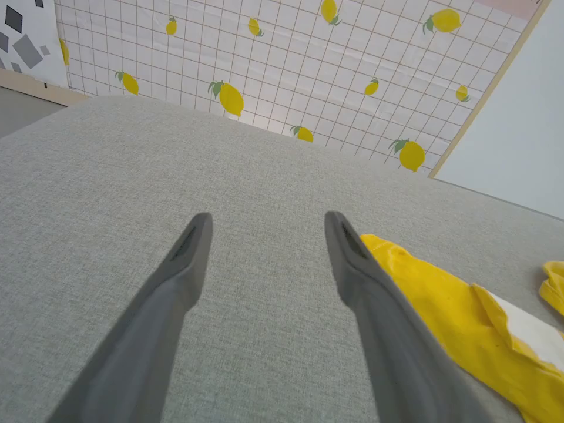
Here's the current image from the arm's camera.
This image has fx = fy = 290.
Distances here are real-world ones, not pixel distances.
Prompt: From pixel (x=264, y=158), how far is pixel (x=140, y=43)?
Response: 66.6 centimetres

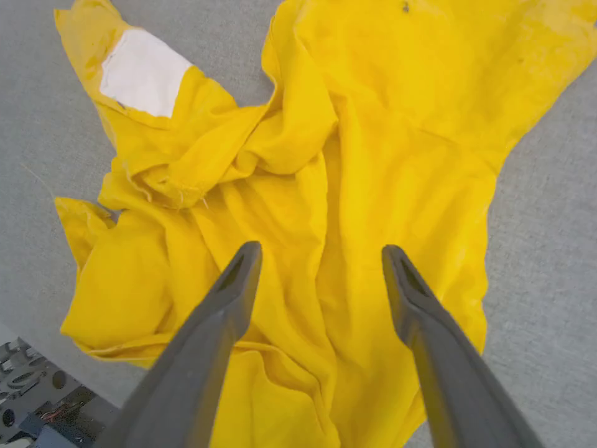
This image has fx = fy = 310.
Prompt: From pixel (x=185, y=144), how far is pixel (x=189, y=149)?
Response: 2.0 centimetres

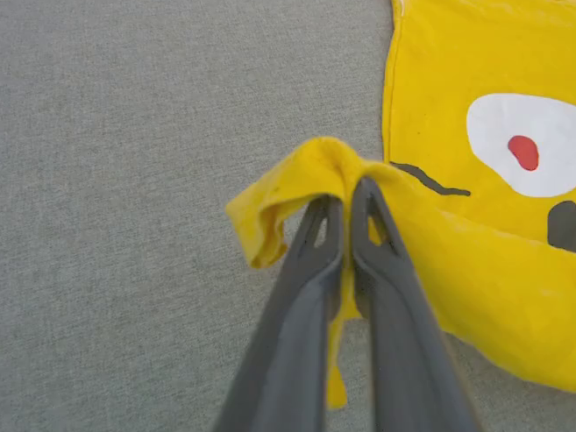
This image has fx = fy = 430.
Prompt: From pixel (x=43, y=264), how far is pixel (x=54, y=181)?
Response: 4.6 centimetres

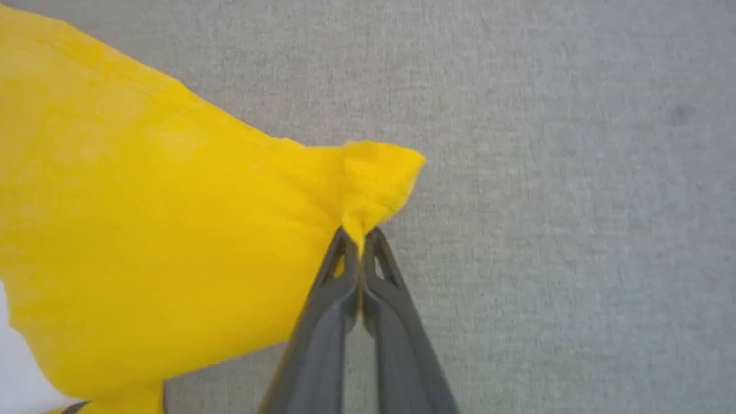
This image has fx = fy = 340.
Prompt: From pixel (x=212, y=30), how far is pixel (x=534, y=13)?
Response: 17.9 centimetres

